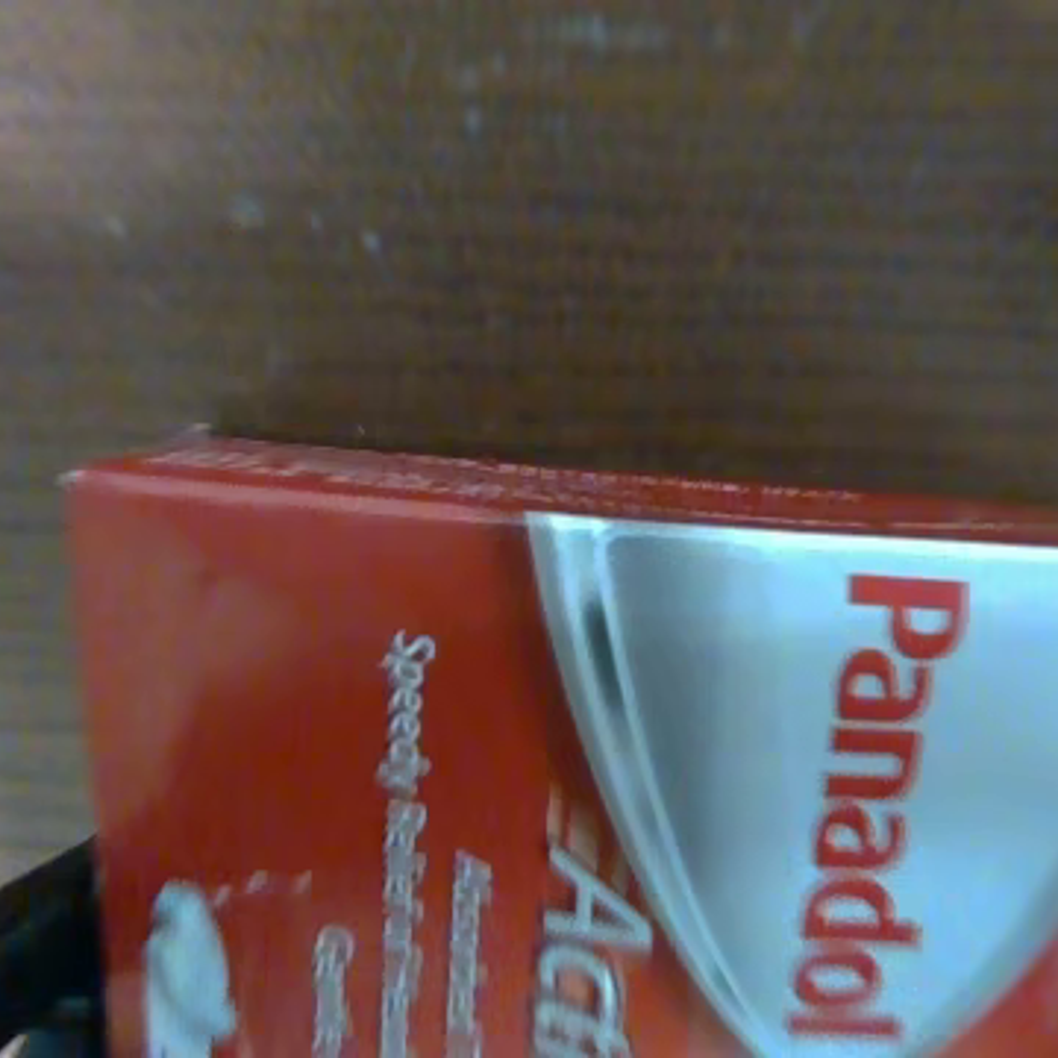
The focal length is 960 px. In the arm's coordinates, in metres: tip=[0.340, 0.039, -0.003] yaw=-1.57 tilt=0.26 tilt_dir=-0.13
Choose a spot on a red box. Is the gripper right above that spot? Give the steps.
Red box: at (609, 762)
Going straight down, the gripper lands at: (589, 811)
Error right in the picture: about 0.001 m
Error up in the picture: about 0.022 m
Picture right, in the arm's axes = (cos(yaw), sin(yaw)) = (cos(-1.57), sin(-1.57)) = (0.001, -1.000)
Picture up, in the arm's axes = (-sin(yaw), cos(yaw)) = (1.000, 0.001)
Move = error right * picture right + error up * picture up = 0.001 * (0.001, -1.000) + 0.022 * (1.000, 0.001) = (0.022, -0.001) m
New position = tip + move = (0.340, 0.039) + (0.022, -0.001) = (0.362, 0.038) m
Length of the move = sqrt(0.022^2 + (-0.001)^2) = 0.022 m
Lined up (within 0.02 m)? 0.022 >= 0.02, so no
